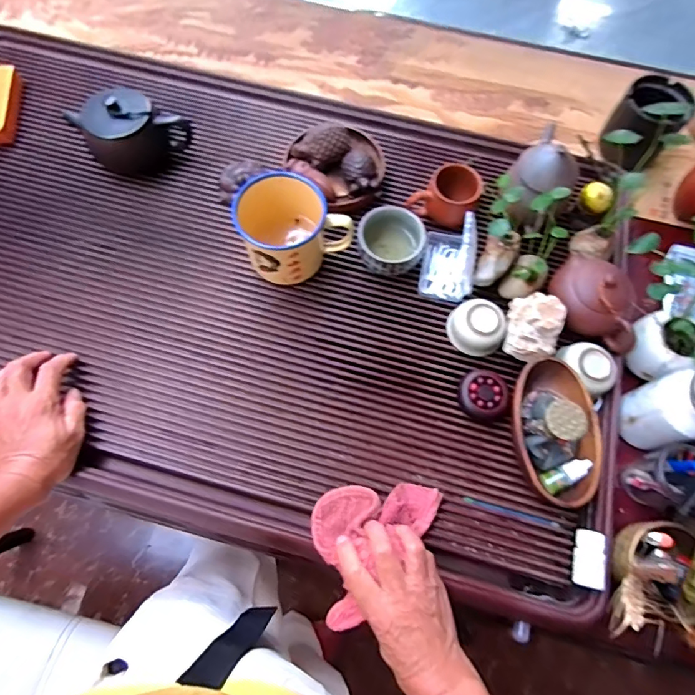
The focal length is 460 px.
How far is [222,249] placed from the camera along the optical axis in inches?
22.29

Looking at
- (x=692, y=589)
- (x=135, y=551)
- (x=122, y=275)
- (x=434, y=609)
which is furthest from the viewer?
(x=135, y=551)

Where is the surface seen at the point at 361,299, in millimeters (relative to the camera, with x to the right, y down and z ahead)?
(17, -59, 554)

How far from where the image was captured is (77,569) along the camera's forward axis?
3.745ft

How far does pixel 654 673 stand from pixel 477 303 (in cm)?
116.2

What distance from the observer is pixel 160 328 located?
53.2 centimetres

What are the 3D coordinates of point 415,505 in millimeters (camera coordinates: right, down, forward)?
(68, 158, 458)

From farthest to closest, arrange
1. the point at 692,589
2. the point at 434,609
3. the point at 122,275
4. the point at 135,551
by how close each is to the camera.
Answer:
the point at 135,551 > the point at 122,275 > the point at 692,589 > the point at 434,609

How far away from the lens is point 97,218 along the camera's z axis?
586 mm

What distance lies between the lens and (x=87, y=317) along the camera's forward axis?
52.7cm

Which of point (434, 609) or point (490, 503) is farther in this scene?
point (490, 503)

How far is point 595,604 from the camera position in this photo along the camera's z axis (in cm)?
43.2

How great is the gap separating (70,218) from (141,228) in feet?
0.31

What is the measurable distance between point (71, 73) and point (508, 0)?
6.461ft

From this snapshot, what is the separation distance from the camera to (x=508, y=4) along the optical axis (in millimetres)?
1918

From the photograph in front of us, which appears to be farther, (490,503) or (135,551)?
(135,551)

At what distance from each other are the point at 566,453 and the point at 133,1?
0.97m

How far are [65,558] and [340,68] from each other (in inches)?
49.90

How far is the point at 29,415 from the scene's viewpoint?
436mm

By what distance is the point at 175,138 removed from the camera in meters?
0.59

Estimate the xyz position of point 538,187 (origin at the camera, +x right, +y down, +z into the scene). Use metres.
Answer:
(0.219, -0.184, 0.527)

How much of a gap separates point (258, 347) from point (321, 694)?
13.24 inches

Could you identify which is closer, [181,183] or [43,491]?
[43,491]
